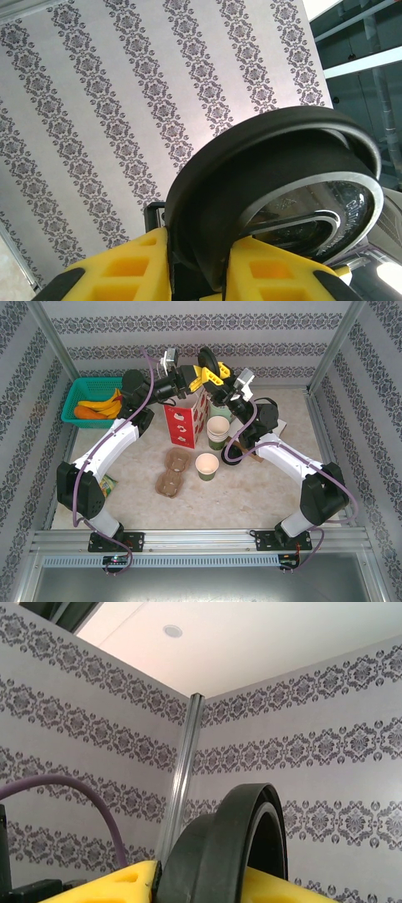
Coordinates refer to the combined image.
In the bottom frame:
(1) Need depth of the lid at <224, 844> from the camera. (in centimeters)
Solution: Around 7 centimeters
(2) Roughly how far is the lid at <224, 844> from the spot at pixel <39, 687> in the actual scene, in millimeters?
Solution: Around 715 millimeters
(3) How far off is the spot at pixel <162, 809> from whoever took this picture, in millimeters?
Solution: Around 846 millimeters
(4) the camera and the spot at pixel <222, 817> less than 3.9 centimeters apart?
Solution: No
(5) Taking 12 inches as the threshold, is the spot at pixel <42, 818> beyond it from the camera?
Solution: Yes
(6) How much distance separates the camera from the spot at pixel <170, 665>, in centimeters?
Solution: Around 284 centimeters
